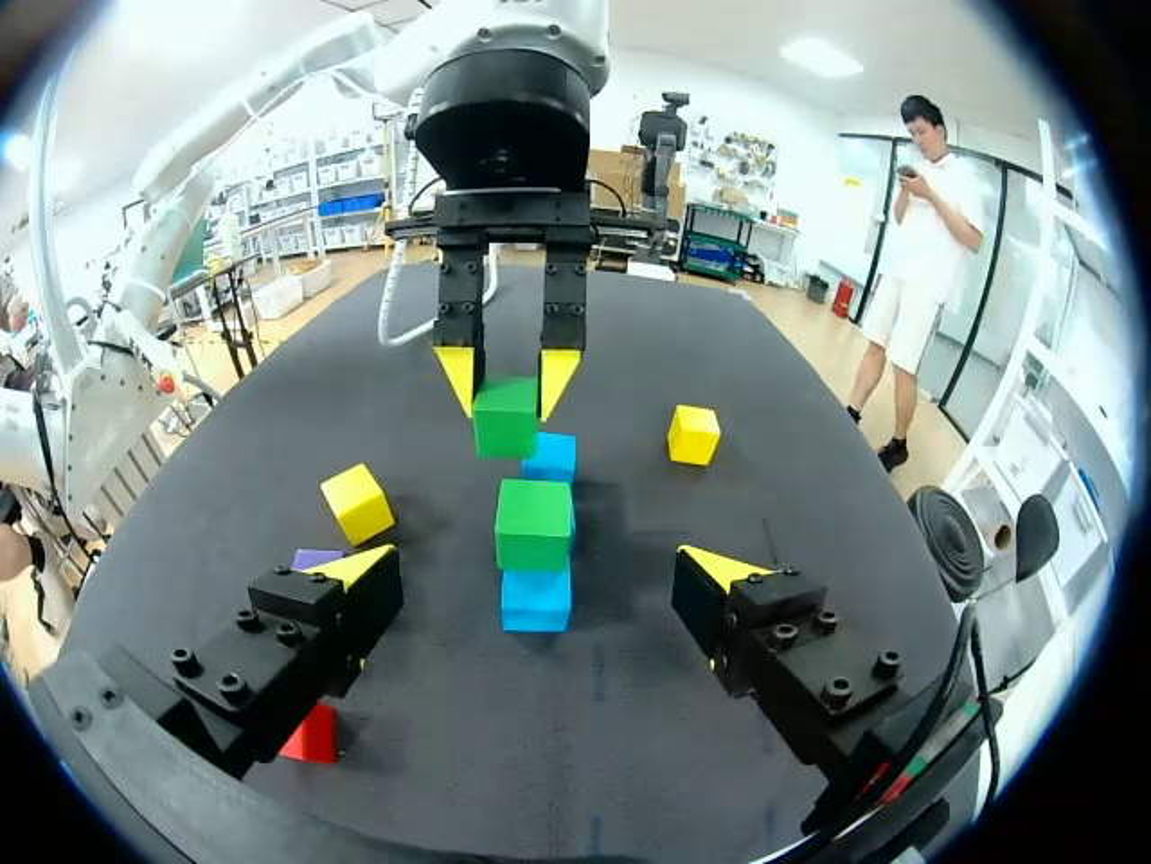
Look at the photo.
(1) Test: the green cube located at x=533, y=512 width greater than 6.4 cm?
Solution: no
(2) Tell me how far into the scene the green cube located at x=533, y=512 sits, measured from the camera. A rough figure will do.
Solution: From the lens, the green cube located at x=533, y=512 is about 15 cm away.
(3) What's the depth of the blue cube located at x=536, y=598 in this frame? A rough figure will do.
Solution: The z-distance from the camera to the blue cube located at x=536, y=598 is 15 cm.
